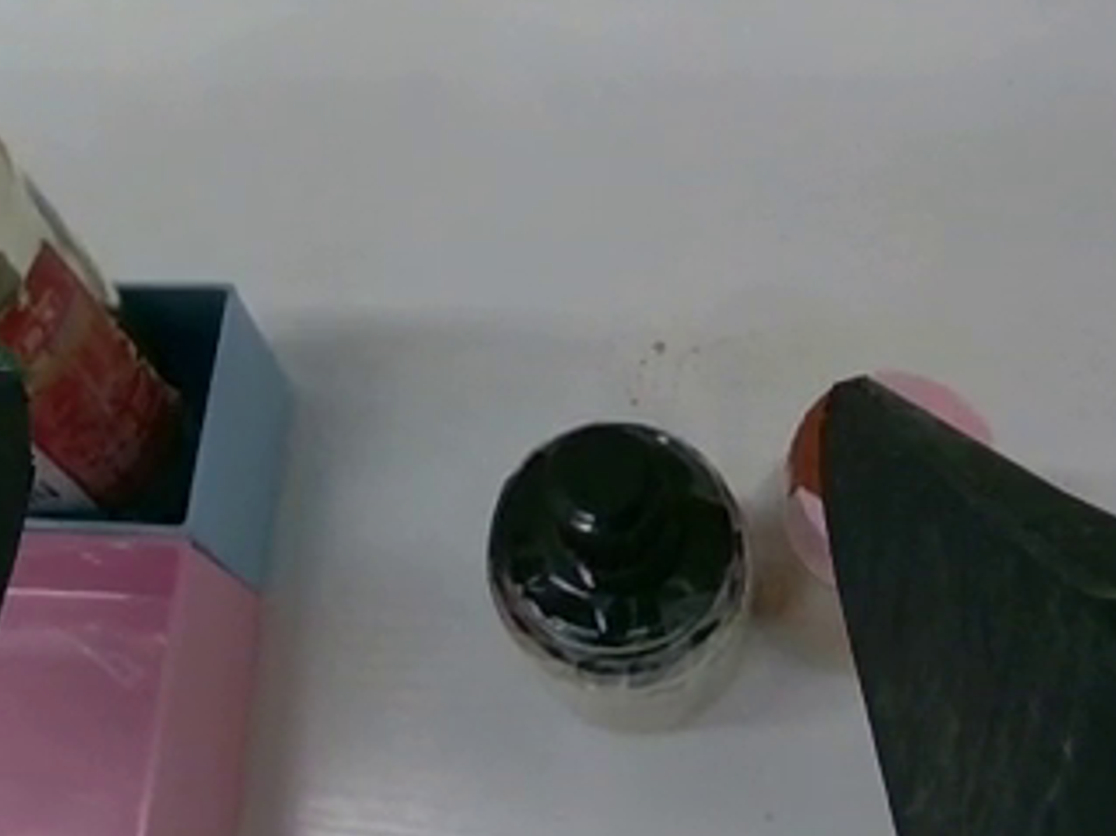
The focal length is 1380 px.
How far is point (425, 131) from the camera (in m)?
0.49
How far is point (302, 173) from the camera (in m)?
0.49
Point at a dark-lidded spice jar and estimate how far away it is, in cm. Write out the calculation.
Position in the image: (617, 540)
Opposite edges: (532, 654), (726, 488)
Apparent size = √((726 − 532)² + (654 − 488)²) = 255 px
Actual size ≈ 5.7 cm
Depth = focal length × actual size / apparent size = 1380 × 5.7 / 255 = 30.8 cm
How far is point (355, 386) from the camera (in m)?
0.45
